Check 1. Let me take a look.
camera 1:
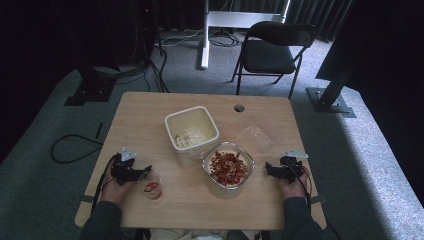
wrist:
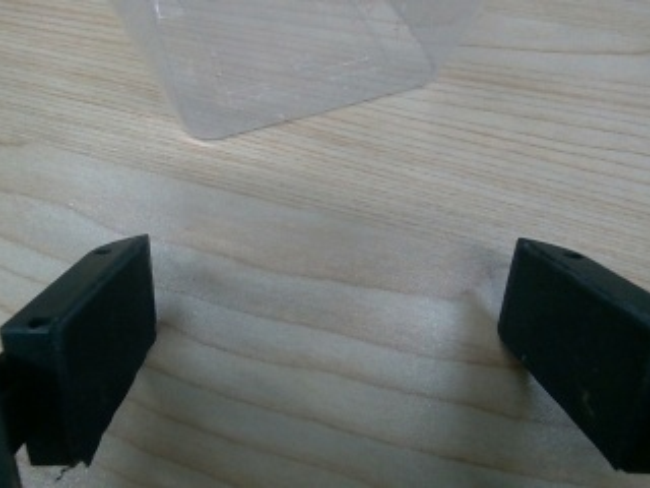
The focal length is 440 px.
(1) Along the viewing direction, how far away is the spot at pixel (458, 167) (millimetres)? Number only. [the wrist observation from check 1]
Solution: 126
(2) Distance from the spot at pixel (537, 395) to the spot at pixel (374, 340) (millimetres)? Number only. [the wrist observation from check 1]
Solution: 36
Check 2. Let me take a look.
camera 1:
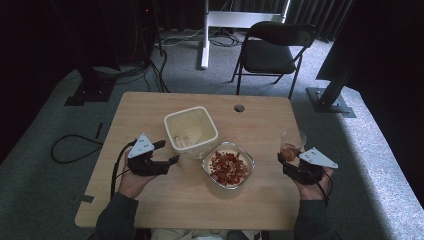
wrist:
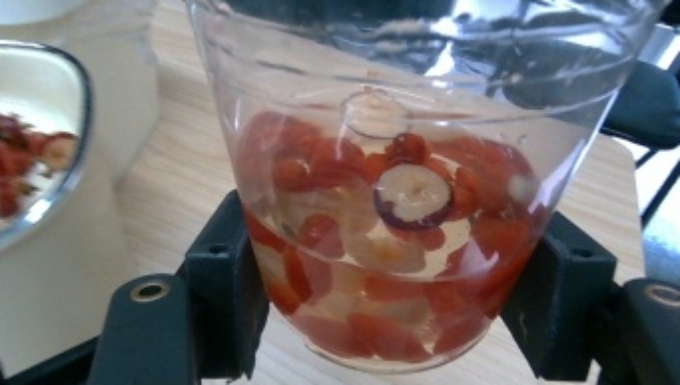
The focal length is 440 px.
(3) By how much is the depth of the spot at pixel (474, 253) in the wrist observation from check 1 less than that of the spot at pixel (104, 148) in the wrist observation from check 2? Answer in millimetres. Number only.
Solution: 179
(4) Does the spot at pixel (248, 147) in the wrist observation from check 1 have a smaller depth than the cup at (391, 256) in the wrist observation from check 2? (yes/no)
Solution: no
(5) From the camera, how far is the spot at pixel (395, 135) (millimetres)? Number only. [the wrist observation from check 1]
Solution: 130
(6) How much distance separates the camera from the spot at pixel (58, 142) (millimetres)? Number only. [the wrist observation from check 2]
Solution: 169
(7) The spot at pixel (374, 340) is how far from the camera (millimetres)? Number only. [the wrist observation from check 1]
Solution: 102
